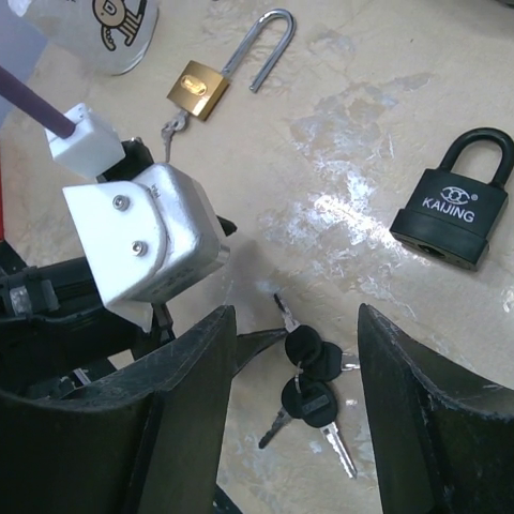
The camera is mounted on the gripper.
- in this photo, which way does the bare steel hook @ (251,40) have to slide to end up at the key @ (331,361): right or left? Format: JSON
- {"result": "right"}
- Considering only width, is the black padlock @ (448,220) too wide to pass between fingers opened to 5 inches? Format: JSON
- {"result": false}
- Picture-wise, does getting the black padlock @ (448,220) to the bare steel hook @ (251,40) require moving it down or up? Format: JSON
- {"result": "up"}
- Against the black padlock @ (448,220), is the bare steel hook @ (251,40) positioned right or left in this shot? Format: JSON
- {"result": "left"}
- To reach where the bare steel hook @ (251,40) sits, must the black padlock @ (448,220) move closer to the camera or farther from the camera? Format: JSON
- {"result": "farther"}
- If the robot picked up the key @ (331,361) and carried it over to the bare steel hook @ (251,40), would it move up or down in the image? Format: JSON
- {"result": "up"}
